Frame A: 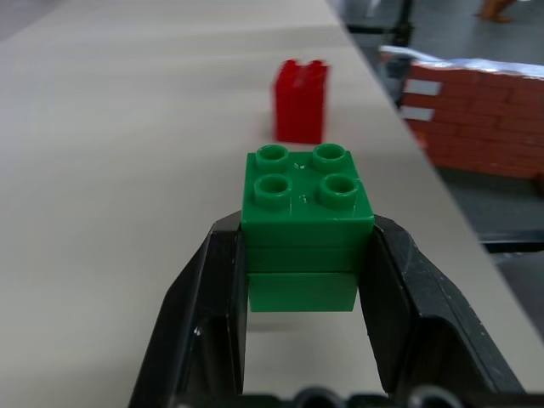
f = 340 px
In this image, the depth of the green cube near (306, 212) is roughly 81 mm.
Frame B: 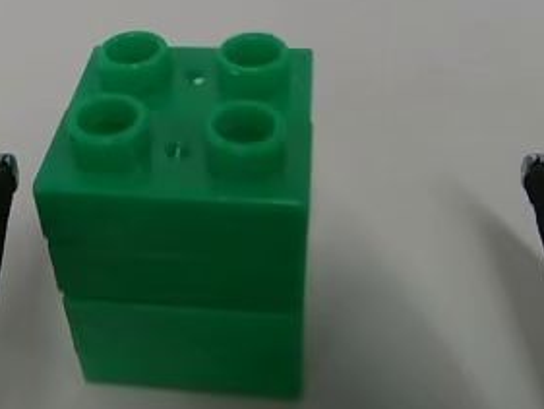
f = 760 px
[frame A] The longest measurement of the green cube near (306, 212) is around 47 mm.
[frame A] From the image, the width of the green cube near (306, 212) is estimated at 32 mm.
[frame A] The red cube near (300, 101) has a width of 29 mm.
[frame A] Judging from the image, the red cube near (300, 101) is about 46 mm long.
